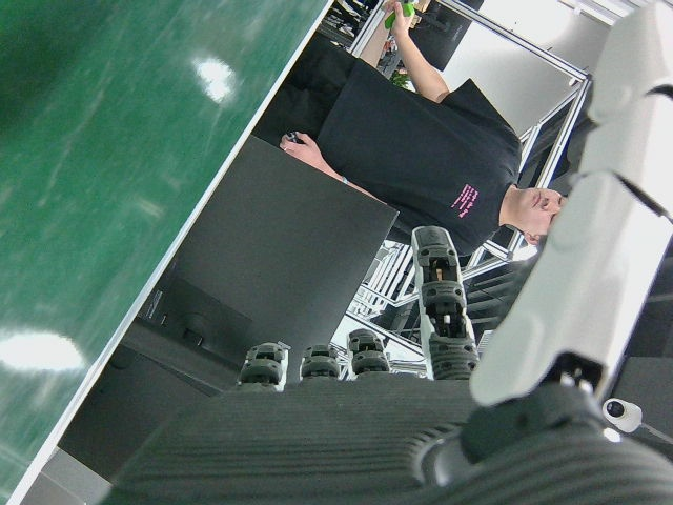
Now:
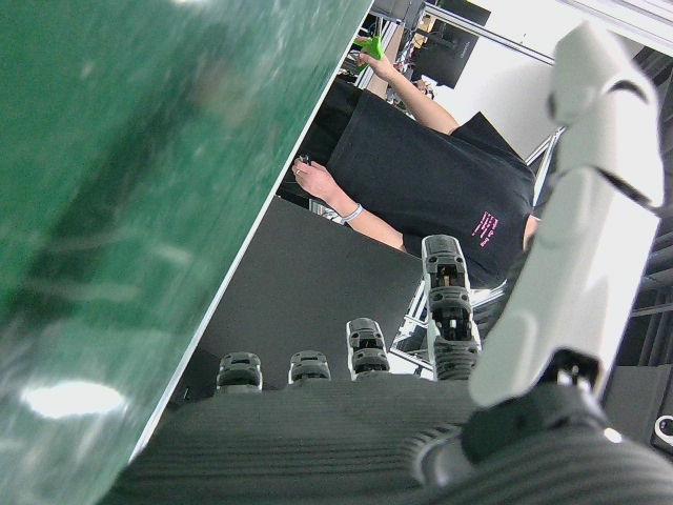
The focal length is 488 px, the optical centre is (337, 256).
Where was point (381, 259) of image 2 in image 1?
[364, 205]
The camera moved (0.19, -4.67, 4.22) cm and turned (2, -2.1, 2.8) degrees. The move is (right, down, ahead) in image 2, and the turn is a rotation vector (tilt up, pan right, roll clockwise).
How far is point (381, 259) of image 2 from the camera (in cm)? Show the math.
Same point in image 1: (364, 205)
Lens distortion: small
Corrected for the turn = (364, 205) rotated by (-2, 2.1, -2.8) degrees = (380, 220)
Disparity in y = 220 - 259 = -39 px
Pixels from centre = 220 - 256 = -36 px
Depth = (focal length × move down - pixels from centre × move ahead) / disparity = (488 × (-4.67) - (-36) × 4.22) / (-39) = (-2278.96 - (-151.92)) / (-39) = -2127.04 / (-39) = 54.5 cm
